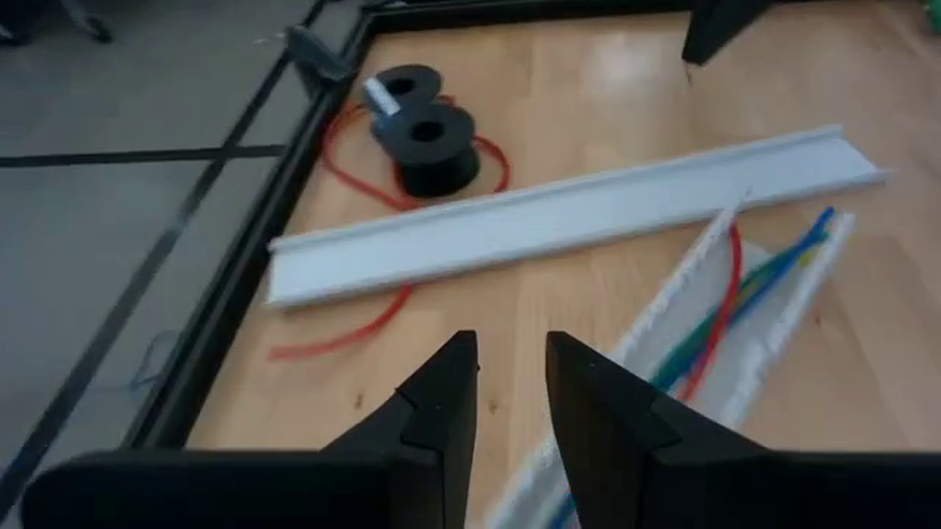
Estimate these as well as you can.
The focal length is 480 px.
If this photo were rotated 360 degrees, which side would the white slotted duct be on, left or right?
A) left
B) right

B

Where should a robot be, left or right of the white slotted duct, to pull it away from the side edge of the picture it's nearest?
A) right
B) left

B

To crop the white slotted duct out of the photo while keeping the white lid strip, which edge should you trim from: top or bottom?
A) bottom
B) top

A

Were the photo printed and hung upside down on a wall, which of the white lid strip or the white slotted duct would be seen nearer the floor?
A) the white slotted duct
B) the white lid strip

B

